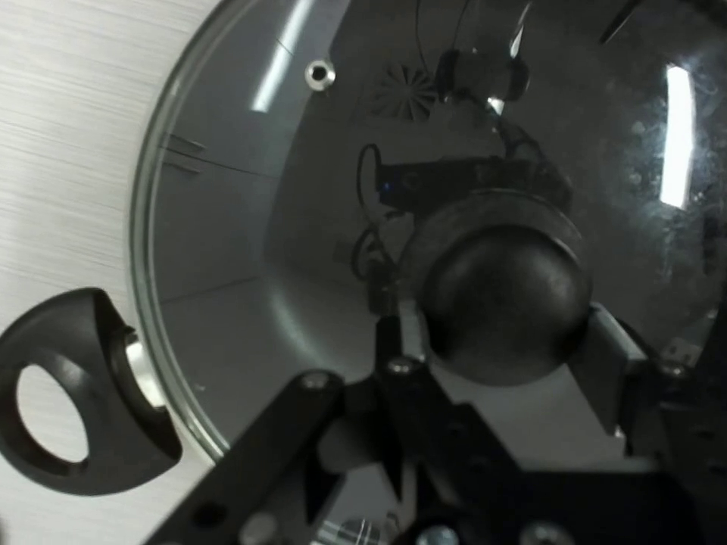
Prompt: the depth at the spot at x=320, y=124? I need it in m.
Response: Roughly 0.207m.

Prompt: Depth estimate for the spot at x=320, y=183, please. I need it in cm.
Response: About 21.3cm.

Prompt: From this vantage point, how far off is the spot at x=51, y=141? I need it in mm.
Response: Looks like 306mm.

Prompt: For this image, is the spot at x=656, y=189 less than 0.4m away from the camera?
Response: Yes

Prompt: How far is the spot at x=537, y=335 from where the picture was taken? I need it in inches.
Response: It's roughly 5.9in from the lens.

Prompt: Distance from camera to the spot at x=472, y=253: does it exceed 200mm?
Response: No

